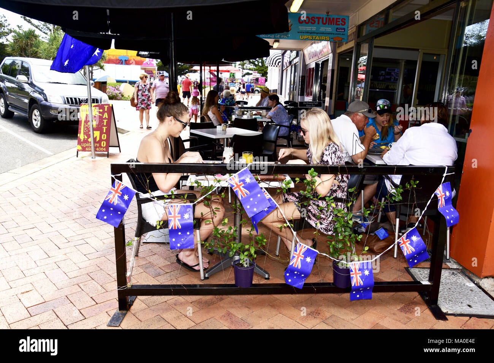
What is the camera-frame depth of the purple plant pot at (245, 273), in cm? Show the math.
Edge pixels: (239, 259), (239, 287)
True size across the line of sight ≈ 19.5 cm
Size in the image = 287 - 259 = 28 px
Focal length ≈ 350 px
Distance = focal length · true size / size in the image = 350 · 19.5 / 28 = 243.8 cm
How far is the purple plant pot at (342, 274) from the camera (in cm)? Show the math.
Edge pixels: (337, 261), (338, 287)
True size across the line of sight ≈ 18.7 cm
Size in the image = √((338 - 337)² + (287 - 261)²) = 26 px
Distance = focal length · true size / size in the image = 350 · 18.7 / 26 = 251.7 cm
